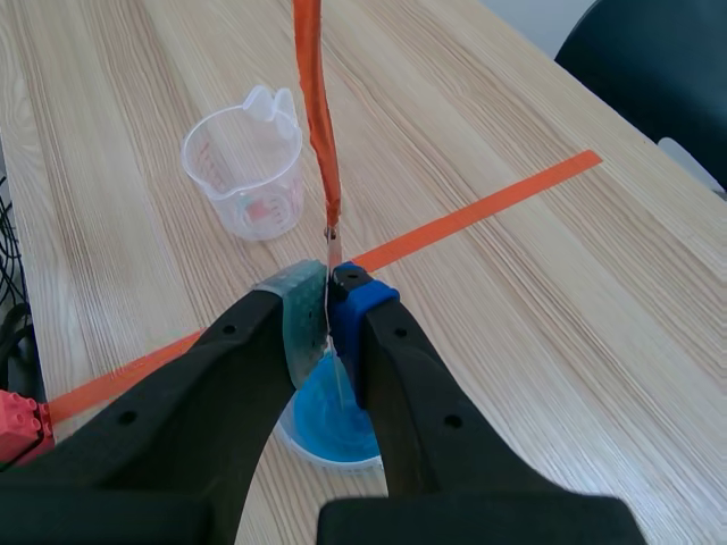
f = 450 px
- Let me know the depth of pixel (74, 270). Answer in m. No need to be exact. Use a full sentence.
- The estimated depth of pixel (74, 270) from the camera is 0.39m.
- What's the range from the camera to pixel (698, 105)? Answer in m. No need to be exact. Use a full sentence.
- Relative to the camera, pixel (698, 105) sits at a depth of 0.48m.
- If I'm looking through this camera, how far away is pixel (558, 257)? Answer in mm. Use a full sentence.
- Relative to the camera, pixel (558, 257) sits at a depth of 388mm.
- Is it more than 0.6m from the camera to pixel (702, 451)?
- no
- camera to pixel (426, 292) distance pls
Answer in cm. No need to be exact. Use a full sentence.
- Pixel (426, 292) sits 37cm from the camera.
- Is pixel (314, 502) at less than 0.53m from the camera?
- yes
